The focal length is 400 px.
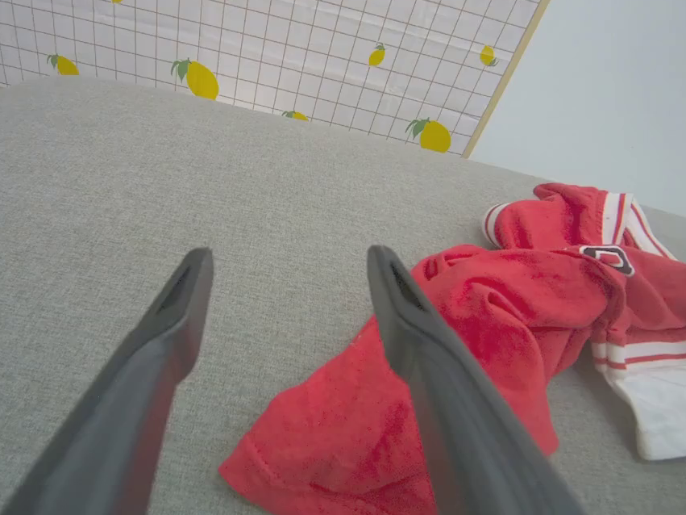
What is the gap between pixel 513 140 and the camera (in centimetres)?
117.9

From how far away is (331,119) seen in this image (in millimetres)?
942

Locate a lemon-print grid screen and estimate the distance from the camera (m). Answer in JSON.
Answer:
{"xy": [243, 21], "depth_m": 0.796}

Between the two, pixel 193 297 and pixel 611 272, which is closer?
pixel 193 297

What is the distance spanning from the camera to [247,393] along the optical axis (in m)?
0.184

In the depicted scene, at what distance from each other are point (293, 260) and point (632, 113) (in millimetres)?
1269

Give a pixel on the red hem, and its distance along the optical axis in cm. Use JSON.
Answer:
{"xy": [325, 448], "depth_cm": 15.6}

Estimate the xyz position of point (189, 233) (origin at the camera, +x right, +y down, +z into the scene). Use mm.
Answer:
(-98, -15, 241)

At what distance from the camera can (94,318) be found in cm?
18.3

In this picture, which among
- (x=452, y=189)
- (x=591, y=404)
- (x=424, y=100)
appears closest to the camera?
(x=591, y=404)

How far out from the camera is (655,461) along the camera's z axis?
0.234m

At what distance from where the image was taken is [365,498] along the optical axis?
0.164m

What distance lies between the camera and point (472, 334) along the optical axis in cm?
18.3

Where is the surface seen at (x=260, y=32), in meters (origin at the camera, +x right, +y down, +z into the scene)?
(-0.176, -0.494, 0.813)

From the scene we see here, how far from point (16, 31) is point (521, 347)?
1159 millimetres

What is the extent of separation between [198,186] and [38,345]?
154 millimetres

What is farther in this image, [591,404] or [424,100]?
[424,100]

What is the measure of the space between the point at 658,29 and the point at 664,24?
0.016 m

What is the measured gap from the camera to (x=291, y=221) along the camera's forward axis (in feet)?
0.916
